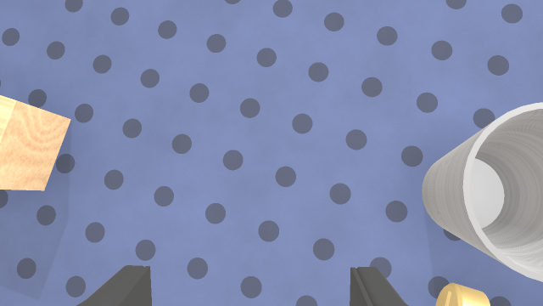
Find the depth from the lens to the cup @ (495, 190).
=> 263 millimeters
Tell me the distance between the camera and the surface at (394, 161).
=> 274 millimeters
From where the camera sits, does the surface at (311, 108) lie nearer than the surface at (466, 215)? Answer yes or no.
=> no
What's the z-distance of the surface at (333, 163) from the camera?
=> 278 millimeters
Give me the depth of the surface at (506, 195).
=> 260 millimeters
